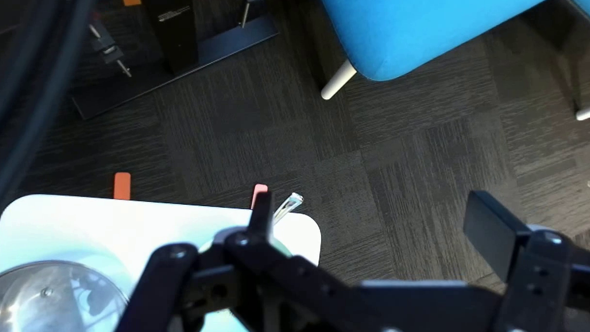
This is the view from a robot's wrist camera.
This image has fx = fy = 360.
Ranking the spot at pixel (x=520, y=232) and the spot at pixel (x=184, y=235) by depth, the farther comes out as the spot at pixel (x=184, y=235).
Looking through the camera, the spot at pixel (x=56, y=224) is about 45.4cm away.
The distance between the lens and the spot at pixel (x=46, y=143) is 104.1cm.
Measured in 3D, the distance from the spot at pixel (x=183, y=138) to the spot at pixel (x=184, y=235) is 69.1cm.
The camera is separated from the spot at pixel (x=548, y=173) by 150.5cm.
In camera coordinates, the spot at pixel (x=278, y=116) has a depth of 120.6cm.
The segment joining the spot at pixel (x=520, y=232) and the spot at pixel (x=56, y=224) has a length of 50.6cm.
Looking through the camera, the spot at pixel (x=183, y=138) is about 112.5cm away.
